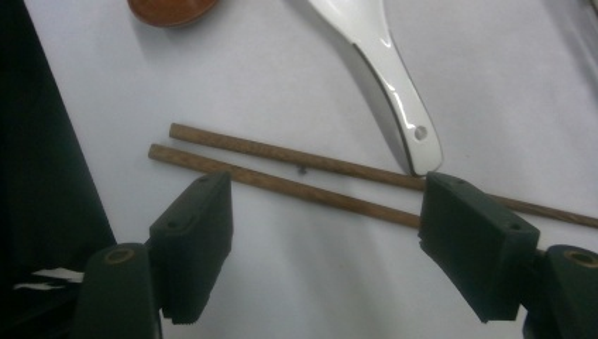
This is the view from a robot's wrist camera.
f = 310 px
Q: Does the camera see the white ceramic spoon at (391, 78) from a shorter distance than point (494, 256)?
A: no
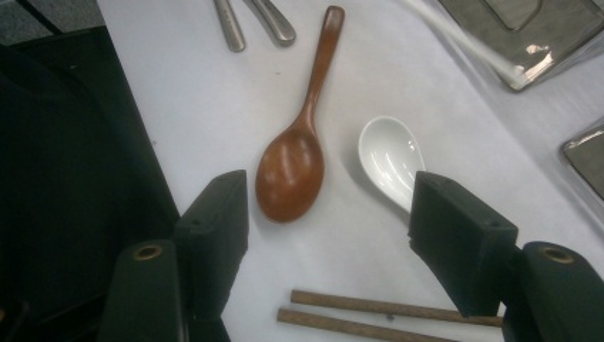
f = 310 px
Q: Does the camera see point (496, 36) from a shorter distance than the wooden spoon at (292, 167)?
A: no
